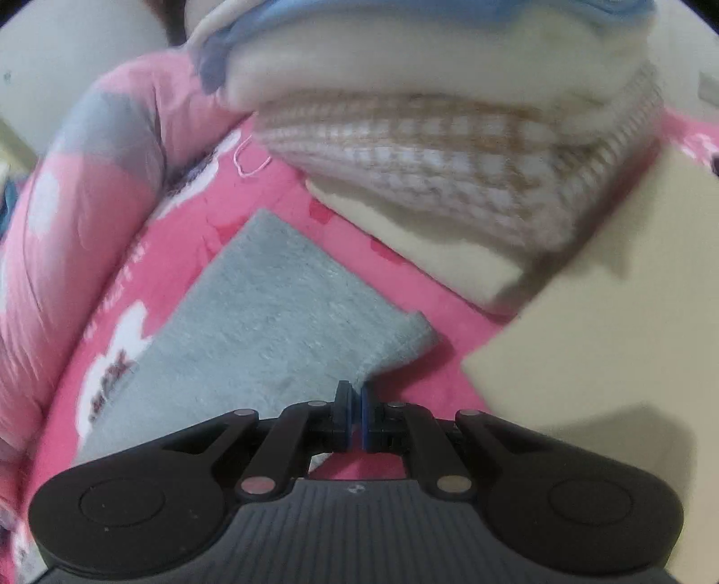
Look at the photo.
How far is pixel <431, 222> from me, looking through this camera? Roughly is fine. 17 cm
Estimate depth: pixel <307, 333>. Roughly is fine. 18 cm
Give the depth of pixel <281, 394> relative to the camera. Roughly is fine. 17 cm
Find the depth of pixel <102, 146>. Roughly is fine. 36 cm
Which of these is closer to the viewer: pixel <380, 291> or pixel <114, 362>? Pixel <380, 291>
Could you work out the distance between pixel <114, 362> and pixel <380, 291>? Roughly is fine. 35 cm
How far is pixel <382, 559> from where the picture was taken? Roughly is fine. 4 cm
